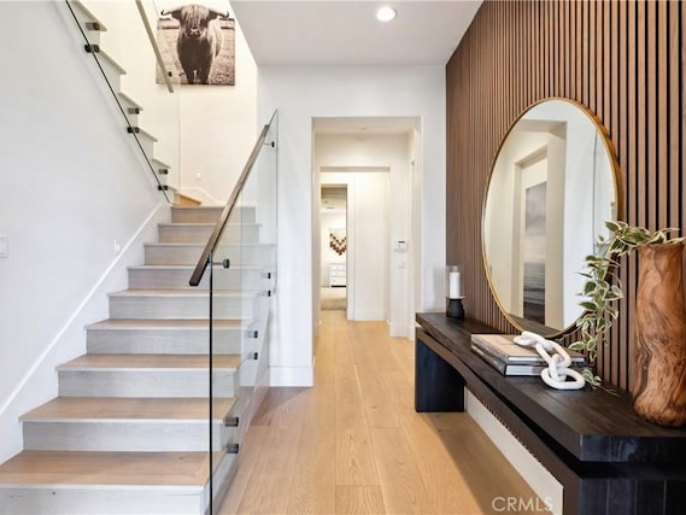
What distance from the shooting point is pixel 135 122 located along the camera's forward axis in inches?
130

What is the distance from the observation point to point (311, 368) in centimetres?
350

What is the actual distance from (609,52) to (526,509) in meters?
2.03

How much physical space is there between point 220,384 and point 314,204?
90.9 inches

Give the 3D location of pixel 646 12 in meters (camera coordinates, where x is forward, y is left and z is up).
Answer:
(1.28, -1.01, 0.81)

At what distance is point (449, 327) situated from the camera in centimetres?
247

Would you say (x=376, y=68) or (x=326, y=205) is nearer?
(x=376, y=68)

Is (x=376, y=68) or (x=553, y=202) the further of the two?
(x=376, y=68)

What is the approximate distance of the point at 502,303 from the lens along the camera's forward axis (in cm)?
233

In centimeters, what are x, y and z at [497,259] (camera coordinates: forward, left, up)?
(241, -97, -1)

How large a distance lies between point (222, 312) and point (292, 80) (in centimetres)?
239

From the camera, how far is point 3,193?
1.92 metres

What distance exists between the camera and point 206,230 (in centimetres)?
364

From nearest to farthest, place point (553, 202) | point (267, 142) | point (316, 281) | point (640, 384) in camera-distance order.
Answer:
1. point (640, 384)
2. point (553, 202)
3. point (267, 142)
4. point (316, 281)

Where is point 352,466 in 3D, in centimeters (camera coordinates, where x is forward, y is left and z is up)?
(219, -5, -120)

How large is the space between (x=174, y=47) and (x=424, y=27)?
3.73m

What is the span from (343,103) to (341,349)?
2867 millimetres

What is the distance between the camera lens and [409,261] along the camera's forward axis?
5.50 meters

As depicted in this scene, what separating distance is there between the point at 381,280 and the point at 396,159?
2093 millimetres

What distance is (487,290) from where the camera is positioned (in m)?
2.57

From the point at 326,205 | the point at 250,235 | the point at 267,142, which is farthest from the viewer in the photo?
the point at 326,205

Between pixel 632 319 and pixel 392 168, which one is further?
pixel 392 168

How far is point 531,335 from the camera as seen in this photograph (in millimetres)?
1546
